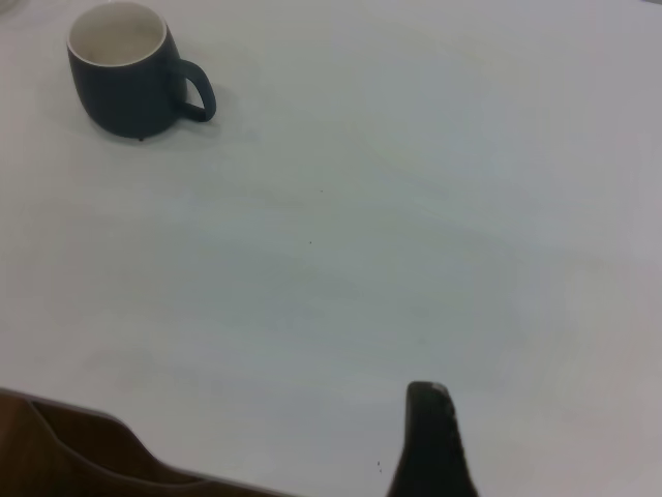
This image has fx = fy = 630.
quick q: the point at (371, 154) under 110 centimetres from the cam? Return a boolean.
True
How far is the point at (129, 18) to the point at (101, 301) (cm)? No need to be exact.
They're about 23 centimetres apart.
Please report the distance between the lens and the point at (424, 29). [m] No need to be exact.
Roughly 0.66 metres from the viewpoint.
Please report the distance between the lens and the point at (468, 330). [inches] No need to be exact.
I'd say 20 inches.
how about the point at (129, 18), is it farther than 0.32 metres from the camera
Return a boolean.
True
